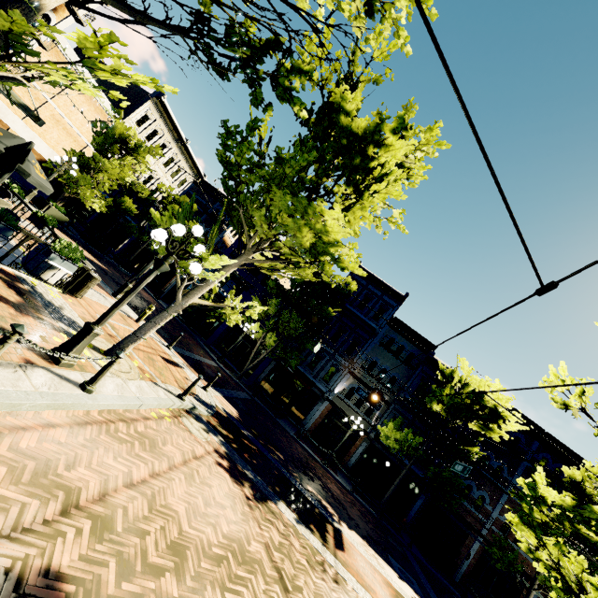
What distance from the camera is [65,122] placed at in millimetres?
22344

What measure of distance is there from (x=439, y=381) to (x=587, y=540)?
1147cm

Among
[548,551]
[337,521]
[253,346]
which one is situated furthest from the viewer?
[253,346]

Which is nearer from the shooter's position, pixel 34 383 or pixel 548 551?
pixel 34 383

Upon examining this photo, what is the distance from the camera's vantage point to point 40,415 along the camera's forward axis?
432cm

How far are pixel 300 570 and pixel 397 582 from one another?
270 inches

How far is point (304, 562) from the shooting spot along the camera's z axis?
21.4 feet

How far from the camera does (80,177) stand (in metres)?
17.7

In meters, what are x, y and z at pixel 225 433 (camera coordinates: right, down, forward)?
(-2.42, 4.43, 9.88)

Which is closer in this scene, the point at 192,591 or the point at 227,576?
the point at 192,591

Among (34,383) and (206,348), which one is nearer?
(34,383)

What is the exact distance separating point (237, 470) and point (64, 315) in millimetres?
6038

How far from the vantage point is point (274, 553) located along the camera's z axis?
5930 mm

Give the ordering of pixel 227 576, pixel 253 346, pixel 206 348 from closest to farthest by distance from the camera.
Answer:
pixel 227 576
pixel 206 348
pixel 253 346

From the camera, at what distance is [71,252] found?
828 centimetres

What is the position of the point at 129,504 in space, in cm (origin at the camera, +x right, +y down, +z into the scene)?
(-237, 286, 417)

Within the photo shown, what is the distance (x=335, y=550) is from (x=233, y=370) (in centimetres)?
1672

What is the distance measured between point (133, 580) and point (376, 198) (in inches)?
307

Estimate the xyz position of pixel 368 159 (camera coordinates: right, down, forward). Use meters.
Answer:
(1.63, -3.27, 7.01)

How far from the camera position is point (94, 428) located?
5.00 meters

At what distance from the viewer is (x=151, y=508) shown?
4434 mm

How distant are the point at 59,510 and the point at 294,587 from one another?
4.49m

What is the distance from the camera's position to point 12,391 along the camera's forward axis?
13.3ft
